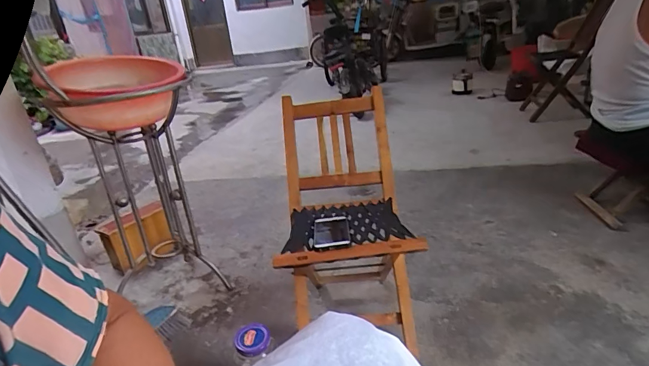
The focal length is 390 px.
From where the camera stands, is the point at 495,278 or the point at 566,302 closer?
the point at 566,302

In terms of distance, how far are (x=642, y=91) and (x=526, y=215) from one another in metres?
0.525

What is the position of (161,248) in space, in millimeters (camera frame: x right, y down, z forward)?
(-535, 215, 1292)

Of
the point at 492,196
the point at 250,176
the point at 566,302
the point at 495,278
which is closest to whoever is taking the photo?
the point at 566,302

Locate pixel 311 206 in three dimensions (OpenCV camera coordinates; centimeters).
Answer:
(-3.5, 6.1, 101.6)

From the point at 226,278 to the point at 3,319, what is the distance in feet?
3.496

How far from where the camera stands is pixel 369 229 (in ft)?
2.903

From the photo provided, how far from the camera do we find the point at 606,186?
1.495 m

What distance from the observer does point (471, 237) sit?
1393 millimetres

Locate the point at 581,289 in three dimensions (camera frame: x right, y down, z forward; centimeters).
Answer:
(70.8, 29.2, 108.2)

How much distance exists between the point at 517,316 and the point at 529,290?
0.337 ft

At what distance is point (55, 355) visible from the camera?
0.824ft

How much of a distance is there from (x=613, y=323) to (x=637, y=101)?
70.6cm

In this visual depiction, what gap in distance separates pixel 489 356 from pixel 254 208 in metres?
1.113

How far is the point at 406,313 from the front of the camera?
0.945 metres

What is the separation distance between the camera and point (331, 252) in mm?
802

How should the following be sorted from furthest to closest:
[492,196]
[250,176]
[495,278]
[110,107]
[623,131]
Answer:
1. [250,176]
2. [492,196]
3. [623,131]
4. [495,278]
5. [110,107]

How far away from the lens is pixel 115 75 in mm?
1117

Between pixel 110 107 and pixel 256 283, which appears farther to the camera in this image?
pixel 256 283

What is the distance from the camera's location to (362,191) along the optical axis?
1.025 m

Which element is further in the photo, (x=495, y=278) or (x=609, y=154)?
(x=609, y=154)

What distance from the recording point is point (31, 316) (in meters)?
0.237

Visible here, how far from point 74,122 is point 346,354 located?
92.9 centimetres
